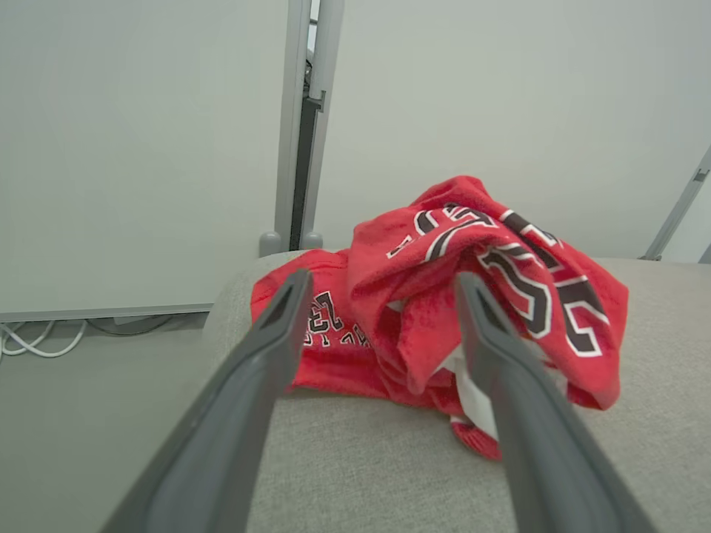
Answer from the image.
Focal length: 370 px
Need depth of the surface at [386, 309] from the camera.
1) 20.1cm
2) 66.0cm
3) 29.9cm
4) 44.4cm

1)

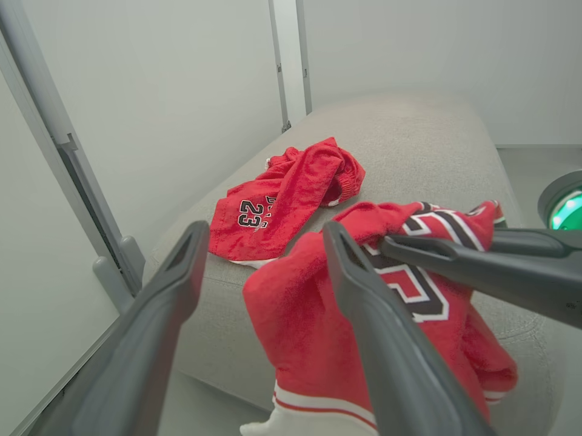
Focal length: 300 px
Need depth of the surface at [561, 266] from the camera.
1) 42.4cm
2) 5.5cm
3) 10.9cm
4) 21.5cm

3)

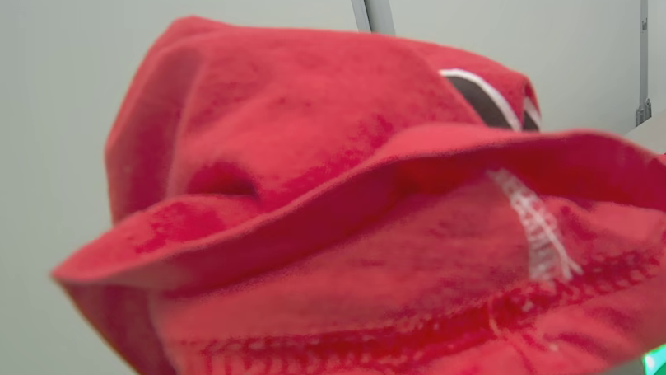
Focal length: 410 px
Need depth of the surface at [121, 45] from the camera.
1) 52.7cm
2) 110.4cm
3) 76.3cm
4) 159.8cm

1)

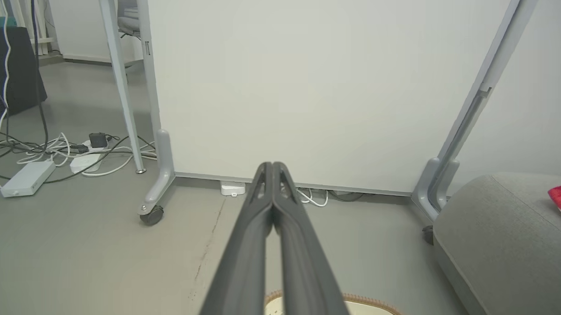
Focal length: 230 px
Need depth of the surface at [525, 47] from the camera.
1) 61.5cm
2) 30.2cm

1)

